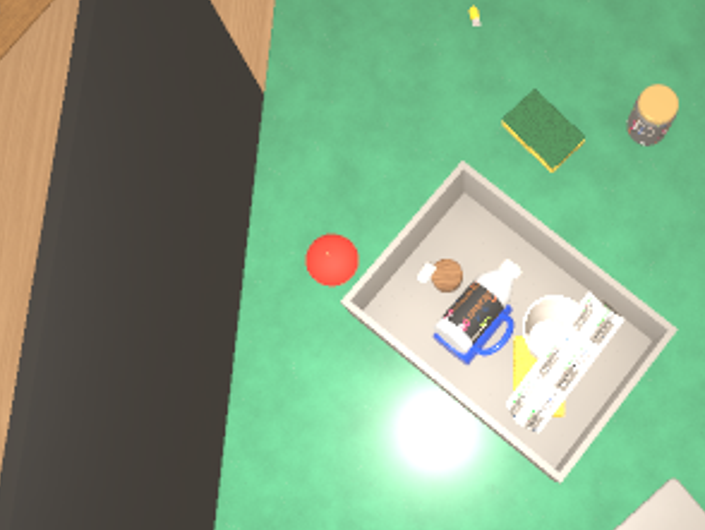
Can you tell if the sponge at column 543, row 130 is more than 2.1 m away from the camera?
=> No.
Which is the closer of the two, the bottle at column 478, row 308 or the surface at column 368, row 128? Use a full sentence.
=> Weighing the bottle at column 478, row 308 against the surface at column 368, row 128 for camera distance, the nearer is the bottle at column 478, row 308.
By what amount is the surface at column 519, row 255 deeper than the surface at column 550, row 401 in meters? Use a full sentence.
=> Subtracting the depth of the surface at column 550, row 401 from that of the surface at column 519, row 255 gives 0.18 m.
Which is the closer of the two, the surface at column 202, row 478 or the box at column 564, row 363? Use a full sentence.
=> Looking at the surface at column 202, row 478 and the box at column 564, row 363, the camera sits closer to the box at column 564, row 363.
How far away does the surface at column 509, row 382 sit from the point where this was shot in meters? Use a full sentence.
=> Relative to the camera, the surface at column 509, row 382 sits at a depth of 1.35 m.
